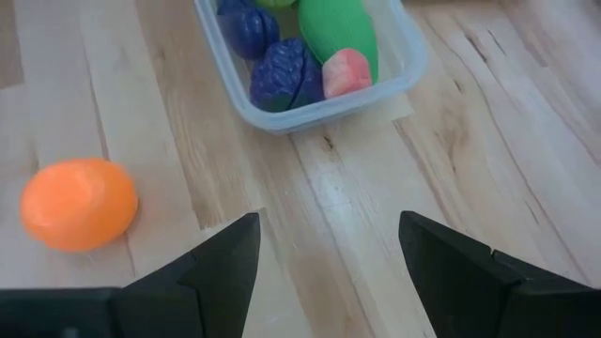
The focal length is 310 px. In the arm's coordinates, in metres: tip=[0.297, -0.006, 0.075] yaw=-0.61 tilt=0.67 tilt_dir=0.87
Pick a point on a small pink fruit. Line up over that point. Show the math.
Small pink fruit: pixel (347, 75)
Going straight down, the gripper lands at: (308, 243)
Error right in the image ≈ 0.018 m
Error up in the image ≈ 0.089 m
Image right, in the arm's axes = (cos(yaw), sin(yaw)) = (cos(-0.61), sin(-0.61)) = (0.820, -0.573)
Image up, in the arm's axes = (-sin(yaw), cos(yaw)) = (0.573, 0.820)
Move = error right × image right + error up × image up = 0.018 × (0.820, -0.573) + 0.089 × (0.573, 0.820) = (0.066, 0.063) m
Goal = tip + move = (0.297, -0.006) + (0.066, 0.063) = (0.363, 0.057) m
Length of the move = √(0.066² + 0.063²) = 0.091 m
Lined up before the move (within 0.02 m)? 0.091 ≥ 0.02, so no
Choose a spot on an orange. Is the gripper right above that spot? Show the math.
Orange: pixel (78, 198)
Going straight down, the gripper lands at: (308, 243)
Error right in the image ≈ -0.122 m
Error up in the image ≈ 0.019 m
Image right, in the arm's axes = (cos(yaw), sin(yaw)) = (cos(-0.61), sin(-0.61)) = (0.820, -0.573)
Image up, in the arm's axes = (-sin(yaw), cos(yaw)) = (0.573, 0.820)
Move = error right × image right + error up × image up = -0.122 × (0.820, -0.573) + 0.019 × (0.573, 0.820) = (-0.089, 0.085) m
Goal = tip + move = (0.297, -0.006) + (-0.089, 0.085) = (0.208, 0.079) m
Length of the move = √((-0.089)² + 0.085²) = 0.123 m
Lined up (within 0.02 m)? 0.123 ≥ 0.02, so no
